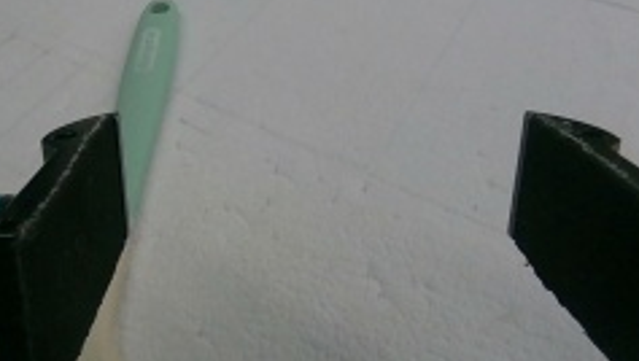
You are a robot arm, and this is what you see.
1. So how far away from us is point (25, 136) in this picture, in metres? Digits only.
0.19
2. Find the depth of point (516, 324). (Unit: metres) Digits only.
0.16
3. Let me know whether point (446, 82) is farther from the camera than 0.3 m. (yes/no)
No
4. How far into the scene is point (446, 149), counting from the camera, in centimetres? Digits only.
19
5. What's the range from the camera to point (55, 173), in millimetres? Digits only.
77
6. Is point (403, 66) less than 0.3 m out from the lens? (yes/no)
Yes
